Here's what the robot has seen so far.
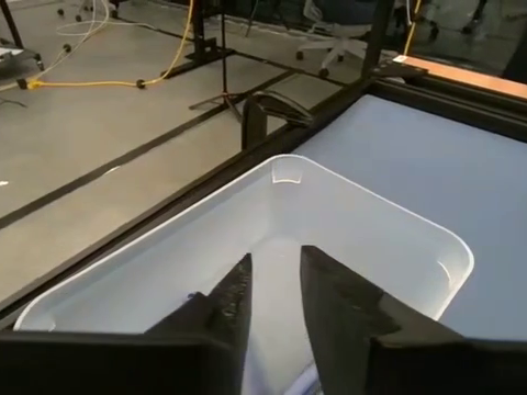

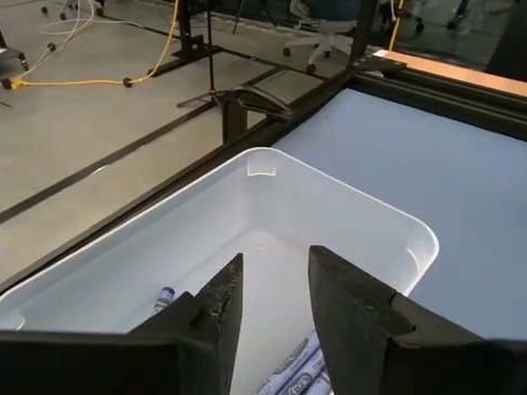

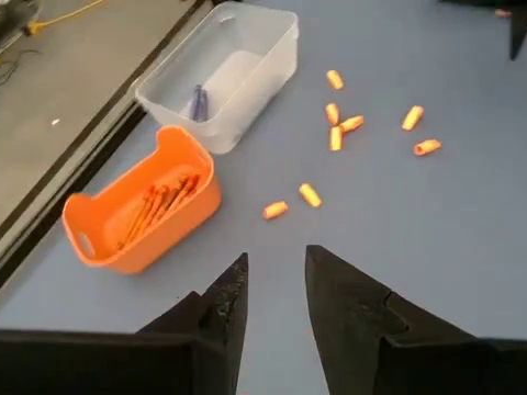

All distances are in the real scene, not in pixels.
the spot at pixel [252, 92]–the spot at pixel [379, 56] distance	0.171 metres.
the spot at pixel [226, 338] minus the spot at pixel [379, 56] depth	-0.387 metres.
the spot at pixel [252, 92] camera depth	0.402 metres.
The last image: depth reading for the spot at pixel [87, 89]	2.025 metres.
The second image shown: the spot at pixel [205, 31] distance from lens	3.061 metres.
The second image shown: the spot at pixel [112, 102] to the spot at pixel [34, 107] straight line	0.493 metres.
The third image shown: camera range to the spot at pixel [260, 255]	0.348 metres.
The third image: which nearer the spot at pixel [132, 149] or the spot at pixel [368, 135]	The spot at pixel [368, 135].
